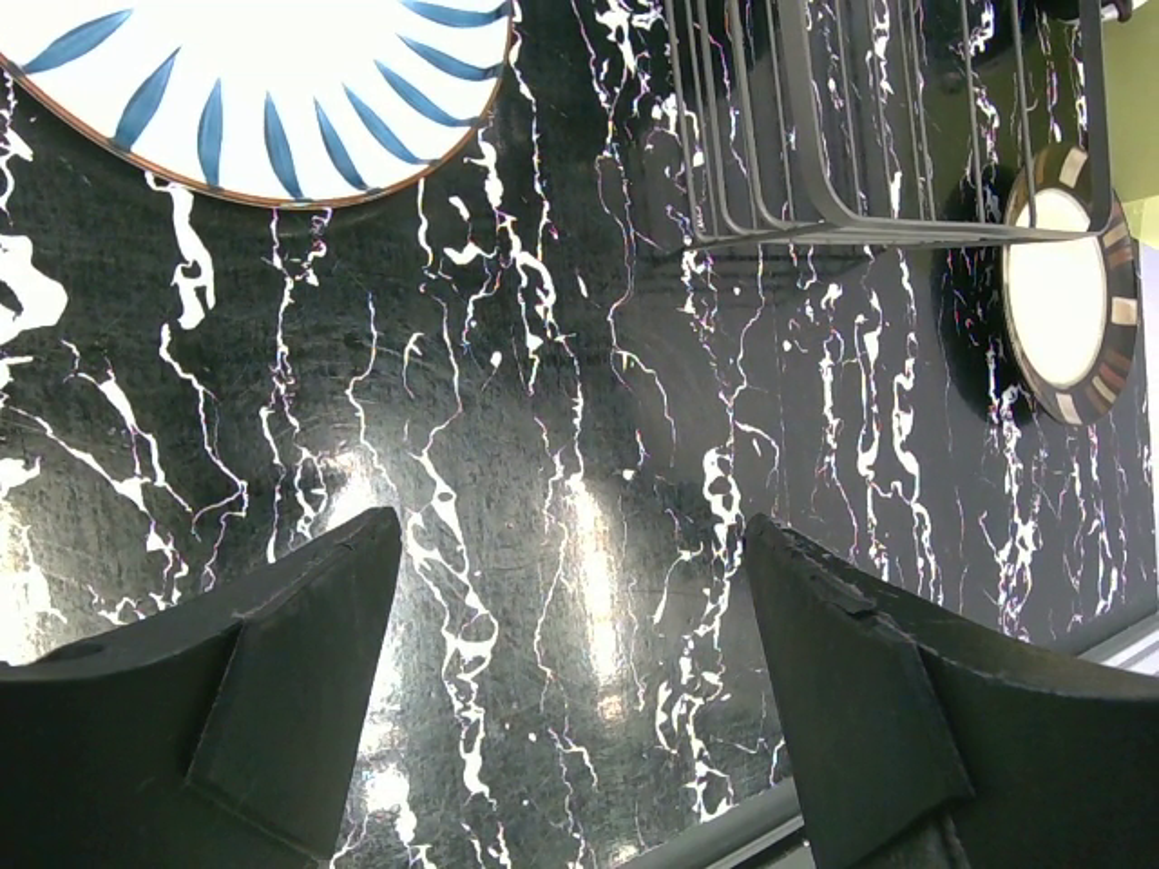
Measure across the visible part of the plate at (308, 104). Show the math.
Real size ≈ 15.8 cm
Edges: (42, 103), (489, 103)
Apparent size = 489 - 42 = 447 px
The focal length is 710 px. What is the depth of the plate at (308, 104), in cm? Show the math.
Depth = focal length × real size / apparent size = 710 × 15.8 / 447 = 25.1 cm
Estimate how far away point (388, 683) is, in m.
0.293
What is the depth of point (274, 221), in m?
0.271
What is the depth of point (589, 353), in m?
0.346
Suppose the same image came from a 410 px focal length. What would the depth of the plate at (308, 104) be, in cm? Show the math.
Depth = focal length × real size / apparent size = 410 × 15.8 / 447 = 14.5 cm
